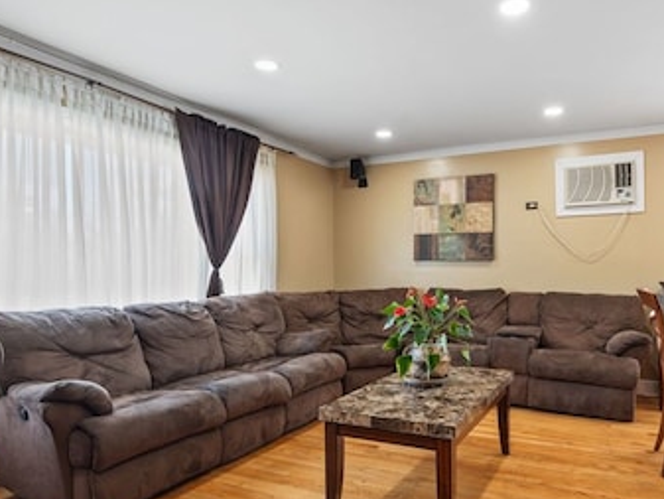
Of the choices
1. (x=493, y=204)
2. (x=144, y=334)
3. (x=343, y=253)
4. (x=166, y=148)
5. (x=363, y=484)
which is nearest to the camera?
(x=363, y=484)

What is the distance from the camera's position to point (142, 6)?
8.35 feet

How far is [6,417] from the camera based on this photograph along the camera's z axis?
8.02ft

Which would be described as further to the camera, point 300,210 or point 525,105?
point 300,210

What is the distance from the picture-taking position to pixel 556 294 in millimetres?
4280

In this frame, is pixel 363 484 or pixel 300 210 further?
pixel 300 210

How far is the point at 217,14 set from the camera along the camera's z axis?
8.45 feet

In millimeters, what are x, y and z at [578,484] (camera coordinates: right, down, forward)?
(1307, 1240, 2295)

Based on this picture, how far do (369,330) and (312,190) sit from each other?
176 cm

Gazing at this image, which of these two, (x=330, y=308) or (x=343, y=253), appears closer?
(x=330, y=308)

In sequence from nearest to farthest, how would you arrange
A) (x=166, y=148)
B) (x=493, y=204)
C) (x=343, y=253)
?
(x=166, y=148)
(x=493, y=204)
(x=343, y=253)

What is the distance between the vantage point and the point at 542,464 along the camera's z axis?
2.56 meters

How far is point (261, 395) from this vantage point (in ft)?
9.66

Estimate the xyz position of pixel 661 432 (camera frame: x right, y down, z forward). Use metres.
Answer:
(2.01, 1.12, 2.60)

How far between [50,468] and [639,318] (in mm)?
4237

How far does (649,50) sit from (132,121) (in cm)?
343

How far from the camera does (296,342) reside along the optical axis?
403 centimetres

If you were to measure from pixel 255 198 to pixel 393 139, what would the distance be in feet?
4.85

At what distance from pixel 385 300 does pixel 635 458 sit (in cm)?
270

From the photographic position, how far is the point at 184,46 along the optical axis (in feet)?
9.76

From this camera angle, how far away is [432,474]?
2530 mm

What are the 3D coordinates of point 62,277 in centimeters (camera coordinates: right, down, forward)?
(-163, 19, 314)

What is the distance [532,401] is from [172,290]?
3003mm
